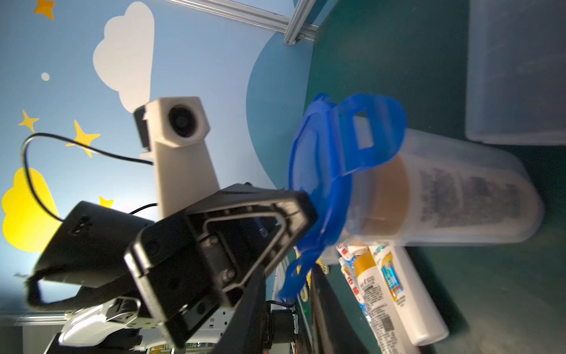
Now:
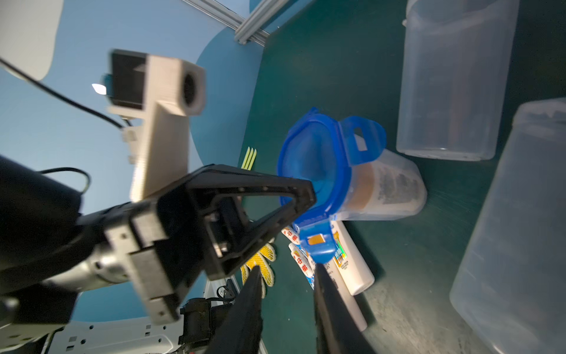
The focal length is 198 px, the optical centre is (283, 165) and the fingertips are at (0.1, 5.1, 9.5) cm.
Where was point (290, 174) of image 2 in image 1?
[299, 187]
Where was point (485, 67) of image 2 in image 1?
out of view
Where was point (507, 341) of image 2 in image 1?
out of view
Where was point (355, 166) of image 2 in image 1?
[356, 172]
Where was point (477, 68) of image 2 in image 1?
out of view
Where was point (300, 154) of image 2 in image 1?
[304, 161]
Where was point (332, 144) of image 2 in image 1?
[326, 142]
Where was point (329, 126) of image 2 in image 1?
[325, 117]
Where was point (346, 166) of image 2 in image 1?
[341, 174]
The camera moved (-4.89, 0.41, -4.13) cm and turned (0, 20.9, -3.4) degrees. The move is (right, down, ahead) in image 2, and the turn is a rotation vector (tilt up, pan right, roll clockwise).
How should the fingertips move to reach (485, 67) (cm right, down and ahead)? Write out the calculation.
Match in image 1: out of view, so can't triangulate
Estimated depth ≈ 14.6 cm
Right of the camera ≈ 14.9 cm
Down from the camera ≈ -6.7 cm
Offset = (right, down, depth) - fingertips = (14.9, -6.7, 14.6) - (0.1, 5.1, 9.5) = (14.8, -11.8, 5.1) cm
Between the fingers? no
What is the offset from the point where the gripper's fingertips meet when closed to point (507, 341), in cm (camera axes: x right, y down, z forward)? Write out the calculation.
Match in image 1: out of view, so can't triangulate
Estimated depth ≈ 11.7 cm
Right of the camera ≈ 13.1 cm
Down from the camera ≈ 9.7 cm
Offset = (right, down, depth) - fingertips = (13.1, 9.7, 11.7) - (0.1, 5.1, 9.5) = (13.0, 4.6, 2.2) cm
Between the fingers? no
